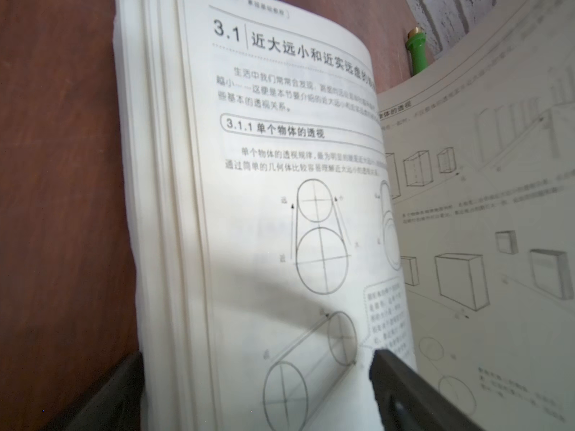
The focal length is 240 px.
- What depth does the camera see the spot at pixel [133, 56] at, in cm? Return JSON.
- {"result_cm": 8.1}
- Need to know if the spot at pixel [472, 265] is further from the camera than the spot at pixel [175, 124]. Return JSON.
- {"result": true}
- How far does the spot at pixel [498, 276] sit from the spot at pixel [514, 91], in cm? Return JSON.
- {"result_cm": 8.6}
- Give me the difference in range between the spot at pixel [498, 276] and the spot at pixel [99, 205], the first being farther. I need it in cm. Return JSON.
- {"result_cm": 5.5}
